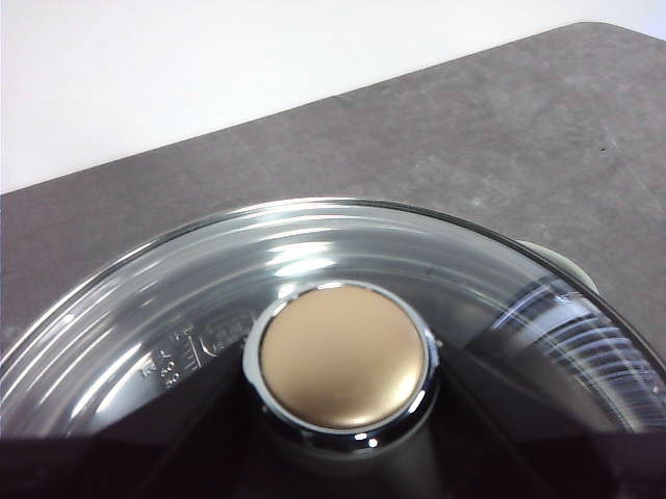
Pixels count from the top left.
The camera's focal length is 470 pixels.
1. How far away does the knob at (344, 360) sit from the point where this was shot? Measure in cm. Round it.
From where the picture was taken, the knob at (344, 360) is about 11 cm away.
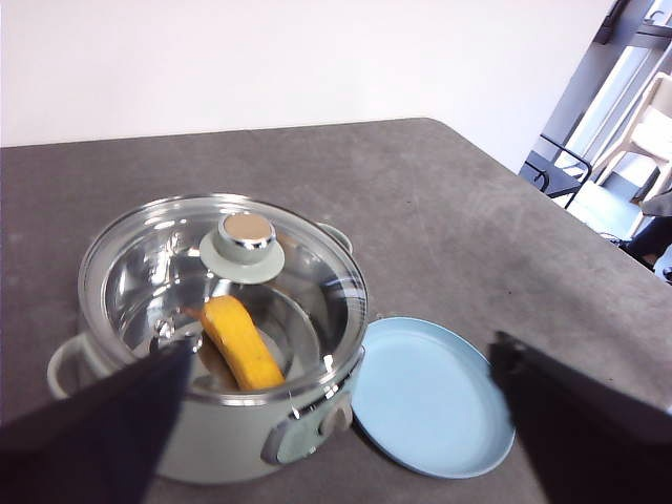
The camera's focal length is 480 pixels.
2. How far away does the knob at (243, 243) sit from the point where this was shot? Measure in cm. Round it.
From where the picture was taken, the knob at (243, 243) is about 37 cm away.
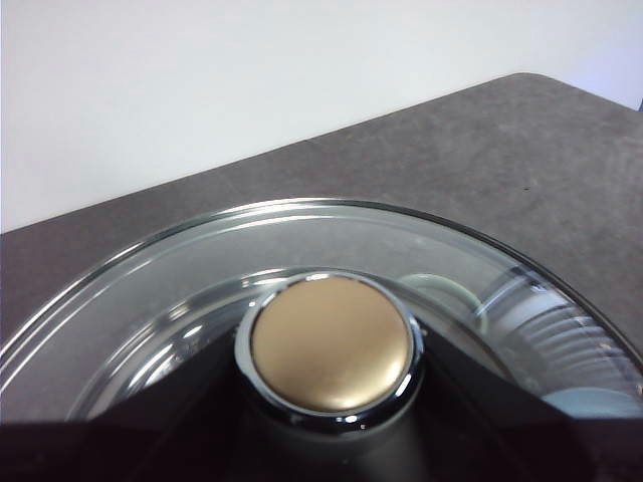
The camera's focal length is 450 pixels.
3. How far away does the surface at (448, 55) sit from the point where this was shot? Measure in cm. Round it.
From where the picture was taken, the surface at (448, 55) is about 81 cm away.
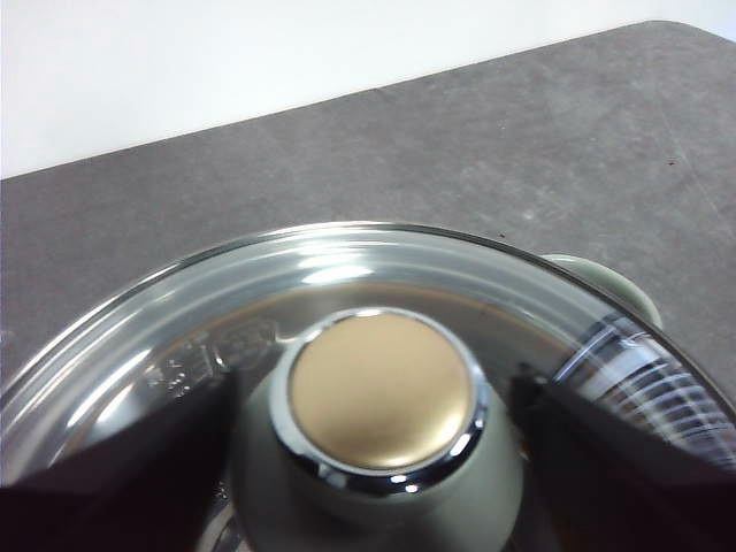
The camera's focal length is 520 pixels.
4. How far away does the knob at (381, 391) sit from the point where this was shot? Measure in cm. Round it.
From where the picture was taken, the knob at (381, 391) is about 11 cm away.
